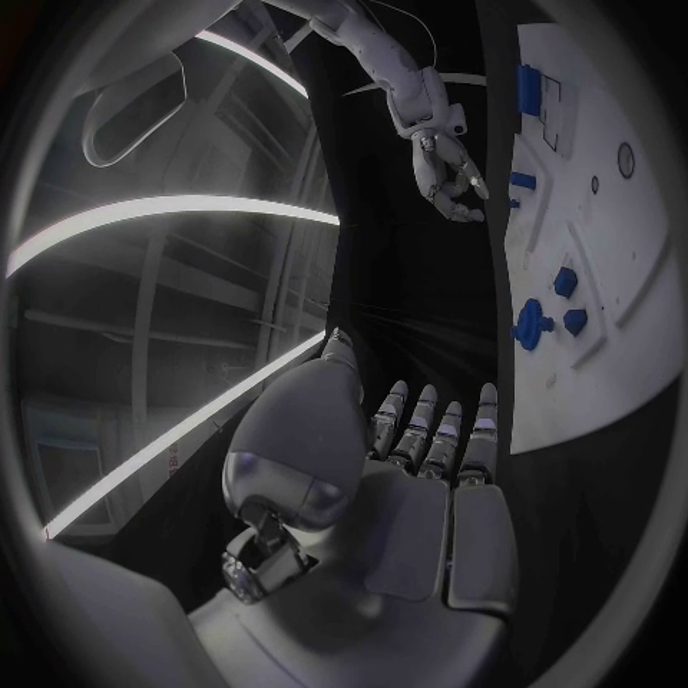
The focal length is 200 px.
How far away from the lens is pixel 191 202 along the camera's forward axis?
86.1cm

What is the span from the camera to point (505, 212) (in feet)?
1.126

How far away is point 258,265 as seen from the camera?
2.183m

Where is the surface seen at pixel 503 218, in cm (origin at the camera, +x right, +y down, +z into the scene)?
(41.2, -26.9, 36.3)

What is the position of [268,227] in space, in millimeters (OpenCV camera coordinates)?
(-999, -1225, 2184)

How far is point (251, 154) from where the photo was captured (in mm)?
1761

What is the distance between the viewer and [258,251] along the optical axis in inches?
84.55

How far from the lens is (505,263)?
368 mm

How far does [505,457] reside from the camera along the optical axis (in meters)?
0.256

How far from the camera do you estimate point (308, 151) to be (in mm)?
2207

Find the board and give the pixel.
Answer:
[631,343]
